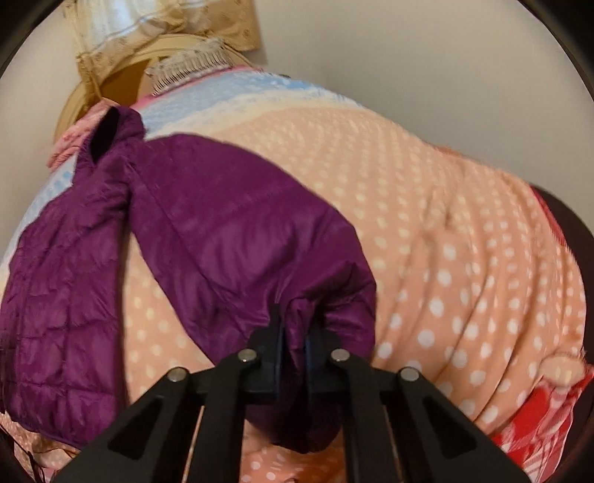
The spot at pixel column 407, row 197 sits 7.2 inches from the camera.
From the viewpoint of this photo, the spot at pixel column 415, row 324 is 4.4 inches away.
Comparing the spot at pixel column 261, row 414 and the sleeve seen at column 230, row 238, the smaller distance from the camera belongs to the spot at pixel column 261, row 414.
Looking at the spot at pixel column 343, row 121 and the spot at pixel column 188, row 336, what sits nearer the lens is the spot at pixel column 188, row 336.
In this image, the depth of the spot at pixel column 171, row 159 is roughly 9.8 inches.
